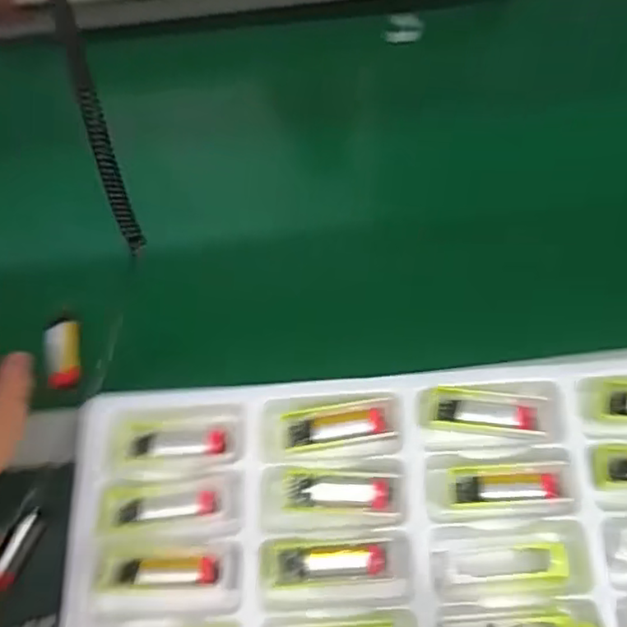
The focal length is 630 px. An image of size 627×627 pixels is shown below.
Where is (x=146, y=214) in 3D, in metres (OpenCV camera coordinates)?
(-0.274, -0.154, 1.121)

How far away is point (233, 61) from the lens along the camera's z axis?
1.06 m

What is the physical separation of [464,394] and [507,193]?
66.6cm

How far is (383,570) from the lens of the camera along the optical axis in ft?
1.26

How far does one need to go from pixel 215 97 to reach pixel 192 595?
0.86 m

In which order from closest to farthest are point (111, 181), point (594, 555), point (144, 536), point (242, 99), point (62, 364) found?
point (111, 181) < point (594, 555) < point (144, 536) < point (62, 364) < point (242, 99)

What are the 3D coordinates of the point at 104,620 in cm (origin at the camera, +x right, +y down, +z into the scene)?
(-13.5, 20.0, 39.1)

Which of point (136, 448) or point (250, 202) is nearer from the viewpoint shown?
point (136, 448)

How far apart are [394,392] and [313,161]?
764 millimetres

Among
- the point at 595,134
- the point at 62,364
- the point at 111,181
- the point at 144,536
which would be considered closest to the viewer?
the point at 111,181

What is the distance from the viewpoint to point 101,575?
40.2 cm

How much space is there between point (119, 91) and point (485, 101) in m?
0.55

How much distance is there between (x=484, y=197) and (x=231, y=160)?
1.397 feet

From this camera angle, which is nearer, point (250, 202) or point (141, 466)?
point (141, 466)

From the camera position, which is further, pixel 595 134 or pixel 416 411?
pixel 595 134

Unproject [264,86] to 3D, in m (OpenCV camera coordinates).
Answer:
(-0.072, -0.349, 1.085)

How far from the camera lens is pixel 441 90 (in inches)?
41.14

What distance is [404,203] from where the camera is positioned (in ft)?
3.65

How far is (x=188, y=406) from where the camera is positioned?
1.475ft

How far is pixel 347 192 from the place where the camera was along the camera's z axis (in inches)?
45.34

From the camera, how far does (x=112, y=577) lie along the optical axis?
402mm

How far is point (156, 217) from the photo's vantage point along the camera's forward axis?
1.13 meters

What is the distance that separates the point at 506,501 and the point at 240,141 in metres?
0.86
